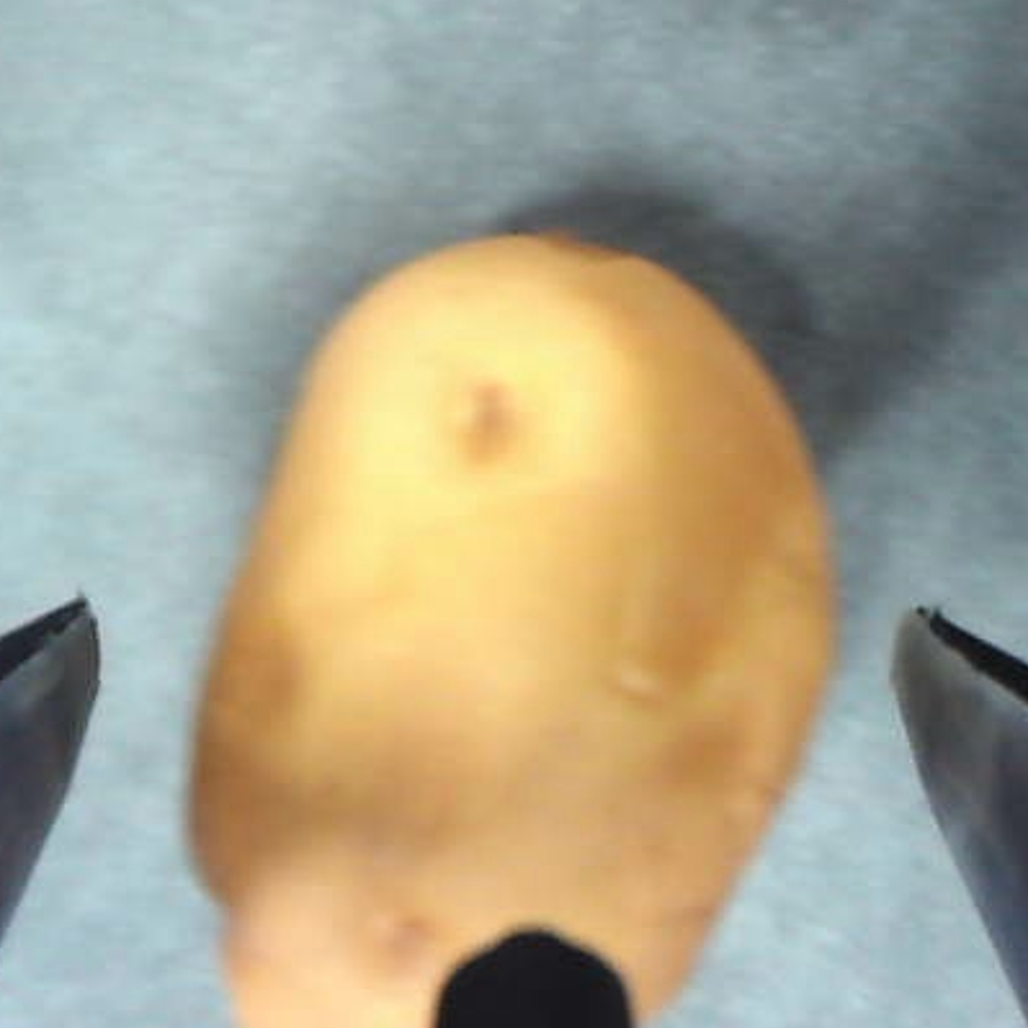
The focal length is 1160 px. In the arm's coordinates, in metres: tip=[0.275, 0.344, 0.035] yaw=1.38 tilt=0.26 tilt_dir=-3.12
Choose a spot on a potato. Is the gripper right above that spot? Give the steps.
Potato: at (511, 619)
Where the gripper would land: (516, 632)
Error right in the image: about 0.001 m
Error up in the image: about 0.012 m
Image right, in the arm's axes = (cos(yaw), sin(yaw)) = (cos(1.38), sin(1.38)) = (0.190, 0.982)
Image up, in the arm's axes = (-sin(yaw), cos(yaw)) = (-0.982, 0.190)
Move = error right * image right + error up * image up = 0.001 * (0.190, 0.982) + 0.012 * (-0.982, 0.190) = (-0.012, 0.003) m
Goal = tip + move = (0.275, 0.344) + (-0.012, 0.003) = (0.263, 0.347) m
Length of the move = sqrt((-0.012)^2 + 0.003^2) = 0.012 m
Lined up (within 0.02 m)? 0.012 < 0.02, so yes
